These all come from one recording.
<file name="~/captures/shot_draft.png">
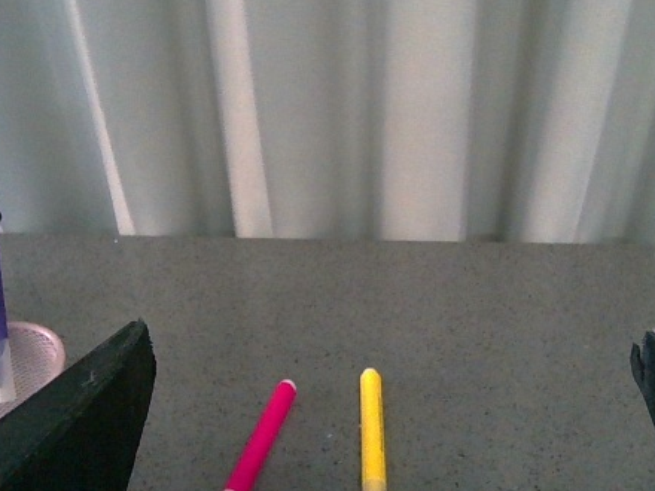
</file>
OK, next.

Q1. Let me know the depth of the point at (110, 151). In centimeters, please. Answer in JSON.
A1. {"answer_cm": 59.4}

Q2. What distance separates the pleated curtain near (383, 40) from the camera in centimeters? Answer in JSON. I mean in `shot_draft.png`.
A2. {"answer_cm": 54.2}

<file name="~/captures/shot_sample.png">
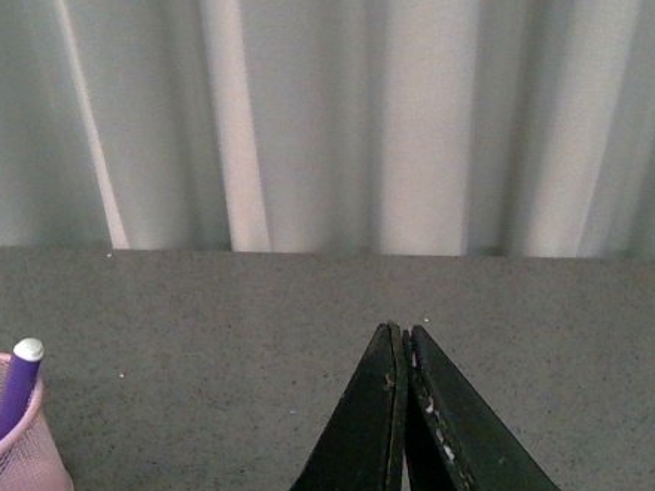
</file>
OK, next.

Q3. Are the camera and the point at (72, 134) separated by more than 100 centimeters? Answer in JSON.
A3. {"answer": false}

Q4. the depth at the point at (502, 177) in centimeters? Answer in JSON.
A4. {"answer_cm": 60.6}

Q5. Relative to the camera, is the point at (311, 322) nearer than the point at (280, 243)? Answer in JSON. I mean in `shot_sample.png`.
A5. {"answer": true}

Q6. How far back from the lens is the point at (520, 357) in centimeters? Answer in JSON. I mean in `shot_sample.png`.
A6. {"answer_cm": 49.4}

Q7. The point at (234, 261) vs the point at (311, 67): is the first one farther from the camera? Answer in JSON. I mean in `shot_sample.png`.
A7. {"answer": true}

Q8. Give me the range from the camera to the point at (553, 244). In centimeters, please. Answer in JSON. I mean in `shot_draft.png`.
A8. {"answer_cm": 63.6}

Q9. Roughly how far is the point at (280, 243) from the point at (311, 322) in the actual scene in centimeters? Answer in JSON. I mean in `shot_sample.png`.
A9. {"answer_cm": 12.0}

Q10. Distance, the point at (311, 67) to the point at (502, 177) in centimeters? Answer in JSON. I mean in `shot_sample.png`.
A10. {"answer_cm": 22.8}

